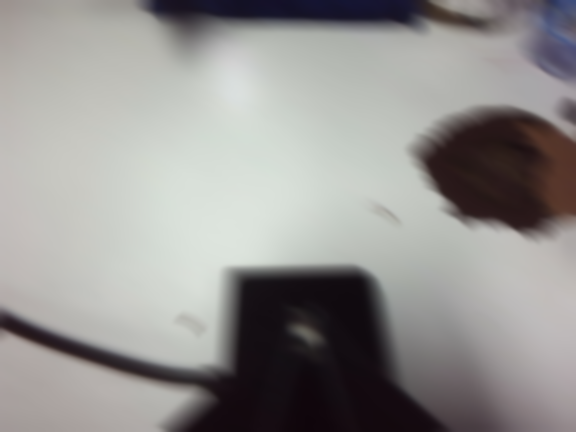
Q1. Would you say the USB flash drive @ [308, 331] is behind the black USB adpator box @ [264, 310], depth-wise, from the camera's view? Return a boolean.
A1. false

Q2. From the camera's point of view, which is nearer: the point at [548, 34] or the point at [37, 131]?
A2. the point at [37, 131]

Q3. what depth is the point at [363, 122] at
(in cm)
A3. 22.4 centimeters

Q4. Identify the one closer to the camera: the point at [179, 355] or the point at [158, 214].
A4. the point at [179, 355]

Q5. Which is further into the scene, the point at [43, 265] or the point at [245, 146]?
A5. the point at [245, 146]

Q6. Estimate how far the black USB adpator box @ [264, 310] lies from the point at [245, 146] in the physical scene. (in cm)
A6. 9.1 centimeters

